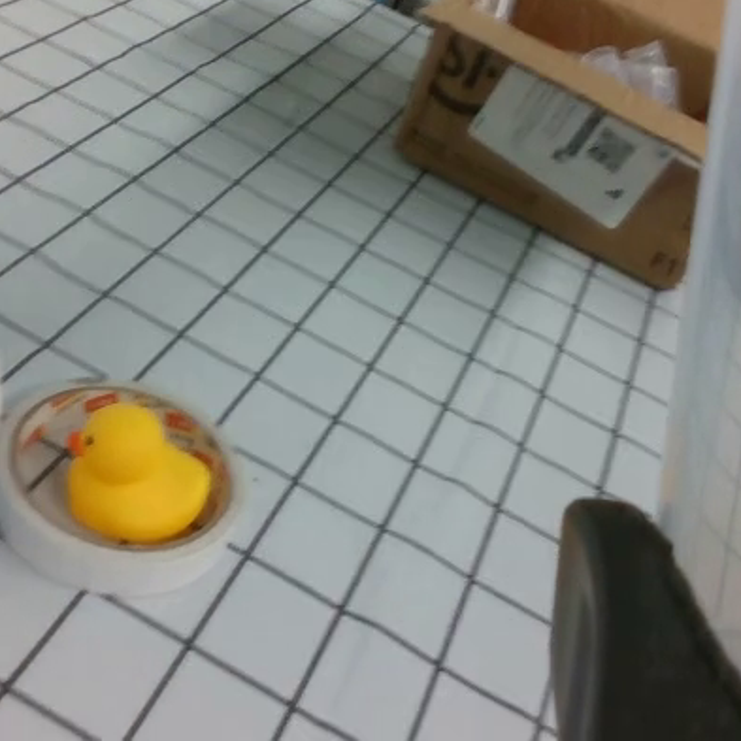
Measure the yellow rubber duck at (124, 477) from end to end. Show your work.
True size: about 5.0 cm
Edge pixels: (79, 432), (179, 532)
Size in the image = sqrt((179 - 79)^2 + (532 - 432)^2) = 141 px
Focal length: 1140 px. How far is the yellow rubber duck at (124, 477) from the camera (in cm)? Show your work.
Depth = focal length * true size / size in the image = 1140 * 5.0 / 141 = 40.4 cm
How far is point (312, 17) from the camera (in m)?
0.908
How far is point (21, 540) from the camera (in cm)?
39.2
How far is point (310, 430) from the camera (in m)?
0.496
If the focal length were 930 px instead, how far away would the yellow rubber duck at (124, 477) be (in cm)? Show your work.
Depth = focal length * true size / size in the image = 930 * 5.0 / 141 = 33.0 cm
